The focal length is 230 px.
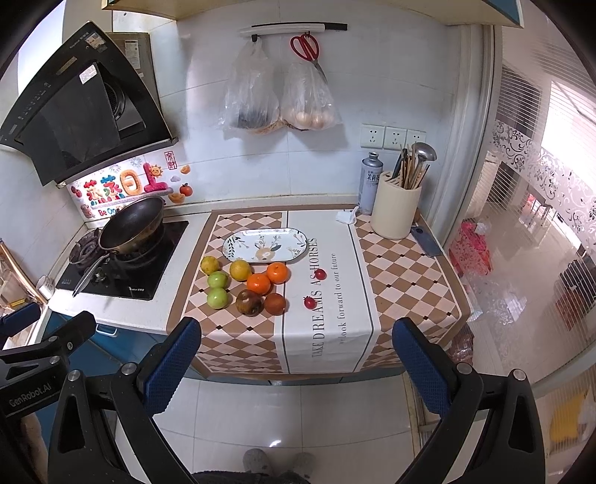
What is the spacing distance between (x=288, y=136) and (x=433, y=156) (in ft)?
1.65

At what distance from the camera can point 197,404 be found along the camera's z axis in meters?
1.02

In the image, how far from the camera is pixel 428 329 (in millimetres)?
554

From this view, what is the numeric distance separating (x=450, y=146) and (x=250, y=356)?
97.7cm

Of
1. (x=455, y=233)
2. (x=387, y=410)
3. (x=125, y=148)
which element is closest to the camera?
(x=125, y=148)

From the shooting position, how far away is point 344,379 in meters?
1.08

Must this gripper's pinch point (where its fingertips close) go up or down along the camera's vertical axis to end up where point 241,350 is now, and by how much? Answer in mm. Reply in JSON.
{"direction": "down", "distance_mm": 237}

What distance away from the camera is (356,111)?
669 mm

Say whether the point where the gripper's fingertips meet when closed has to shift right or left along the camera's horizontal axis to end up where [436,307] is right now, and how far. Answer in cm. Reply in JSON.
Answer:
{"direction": "right", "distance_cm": 40.1}

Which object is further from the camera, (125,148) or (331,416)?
(331,416)

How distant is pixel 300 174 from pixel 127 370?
0.87 meters

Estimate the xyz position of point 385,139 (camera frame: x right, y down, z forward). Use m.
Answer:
(0.331, -0.421, 0.736)

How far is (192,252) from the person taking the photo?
770 mm

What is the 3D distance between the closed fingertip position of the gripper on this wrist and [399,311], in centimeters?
53.4

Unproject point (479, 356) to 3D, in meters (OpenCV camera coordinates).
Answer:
(0.940, 0.533, 0.809)

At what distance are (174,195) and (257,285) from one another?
2.058 ft

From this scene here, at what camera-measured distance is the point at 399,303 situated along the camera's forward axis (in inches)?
23.06

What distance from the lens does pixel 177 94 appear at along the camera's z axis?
58.9cm

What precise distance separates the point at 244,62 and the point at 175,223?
70.7 centimetres

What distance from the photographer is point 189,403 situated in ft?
3.35

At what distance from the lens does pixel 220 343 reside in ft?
1.86

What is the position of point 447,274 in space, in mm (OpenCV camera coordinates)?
(504, 70, 643)

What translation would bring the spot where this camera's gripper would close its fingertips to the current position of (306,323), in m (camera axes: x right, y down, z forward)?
(0.024, 0.141, 0.436)

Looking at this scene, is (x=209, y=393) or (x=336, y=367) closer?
(x=336, y=367)

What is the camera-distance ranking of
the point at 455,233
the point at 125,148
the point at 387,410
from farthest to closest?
the point at 387,410, the point at 455,233, the point at 125,148

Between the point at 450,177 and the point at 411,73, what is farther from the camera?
the point at 450,177

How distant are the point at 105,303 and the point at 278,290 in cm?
64.4
